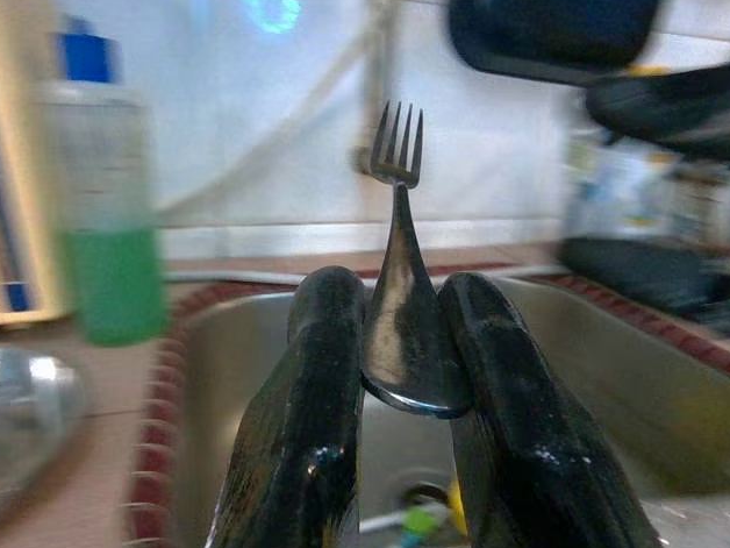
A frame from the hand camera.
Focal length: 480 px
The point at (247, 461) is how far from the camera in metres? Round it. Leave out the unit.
0.06
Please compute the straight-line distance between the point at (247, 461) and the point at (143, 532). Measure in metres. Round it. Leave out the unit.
0.17
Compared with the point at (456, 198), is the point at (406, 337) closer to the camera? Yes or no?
Yes
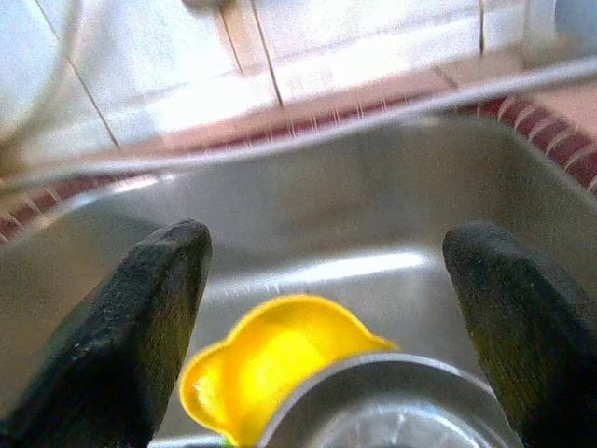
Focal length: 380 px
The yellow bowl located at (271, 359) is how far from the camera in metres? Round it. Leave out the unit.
0.27
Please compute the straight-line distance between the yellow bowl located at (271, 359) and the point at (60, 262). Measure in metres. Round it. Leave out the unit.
0.21
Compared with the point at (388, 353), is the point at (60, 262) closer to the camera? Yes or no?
No
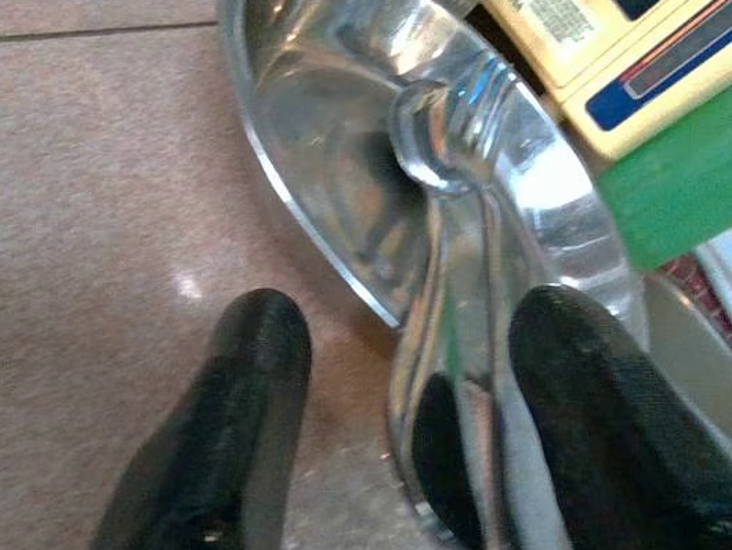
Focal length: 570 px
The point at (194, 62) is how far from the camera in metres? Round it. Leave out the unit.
0.15
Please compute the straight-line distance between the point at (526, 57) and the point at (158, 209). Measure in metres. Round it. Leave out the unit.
0.22
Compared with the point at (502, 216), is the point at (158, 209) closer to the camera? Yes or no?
Yes
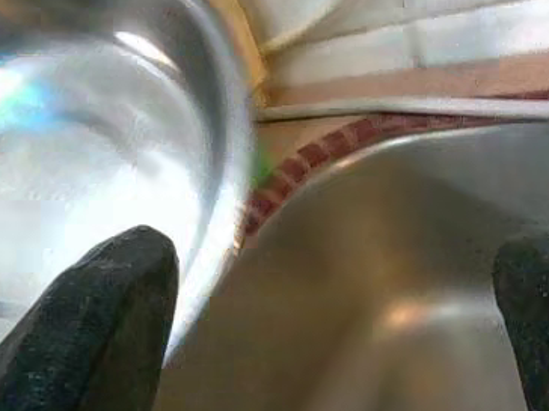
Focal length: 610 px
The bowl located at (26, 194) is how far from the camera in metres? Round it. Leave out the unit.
0.20
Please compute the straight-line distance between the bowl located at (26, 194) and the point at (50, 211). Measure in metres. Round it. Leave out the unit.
0.01
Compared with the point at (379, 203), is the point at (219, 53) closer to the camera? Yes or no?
Yes
